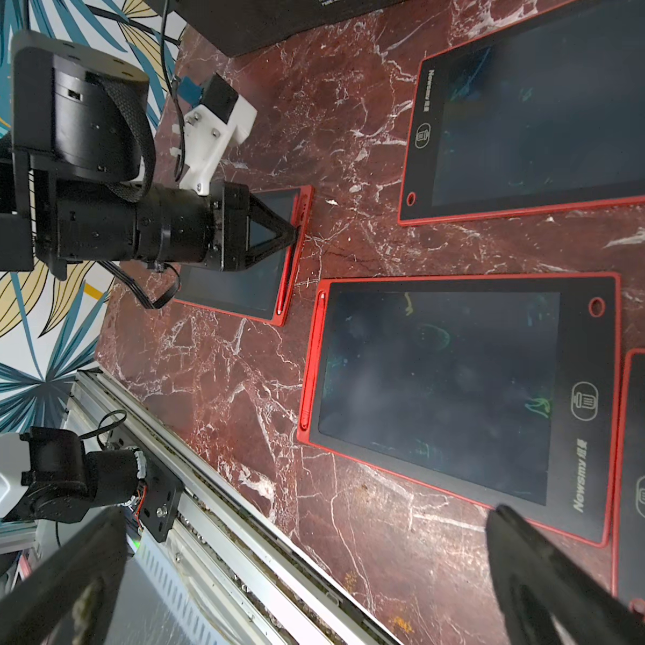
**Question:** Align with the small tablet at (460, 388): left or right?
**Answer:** right

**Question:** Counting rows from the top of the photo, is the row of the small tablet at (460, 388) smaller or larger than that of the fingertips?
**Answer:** smaller

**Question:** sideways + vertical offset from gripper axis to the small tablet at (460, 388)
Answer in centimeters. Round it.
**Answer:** right by 11 centimeters, down by 7 centimeters

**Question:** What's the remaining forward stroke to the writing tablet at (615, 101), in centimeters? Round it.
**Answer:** 20 centimeters

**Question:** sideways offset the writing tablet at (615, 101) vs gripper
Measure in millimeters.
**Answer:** right by 193 millimeters

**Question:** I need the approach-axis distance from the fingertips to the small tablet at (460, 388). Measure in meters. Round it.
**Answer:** 0.15 meters

